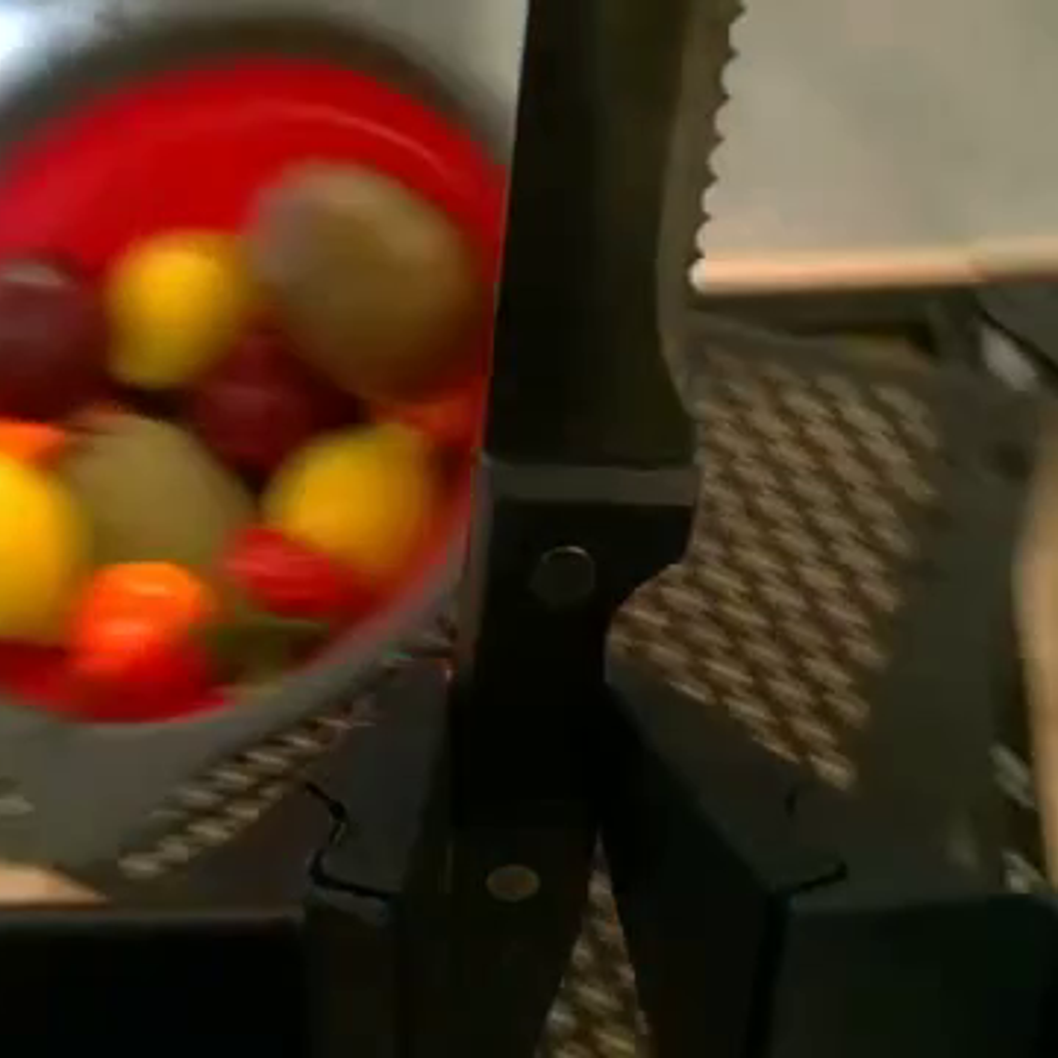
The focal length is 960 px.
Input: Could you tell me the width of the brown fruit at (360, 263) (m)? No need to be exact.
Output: ~0.05 meters
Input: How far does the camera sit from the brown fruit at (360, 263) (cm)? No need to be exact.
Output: ~23 centimeters
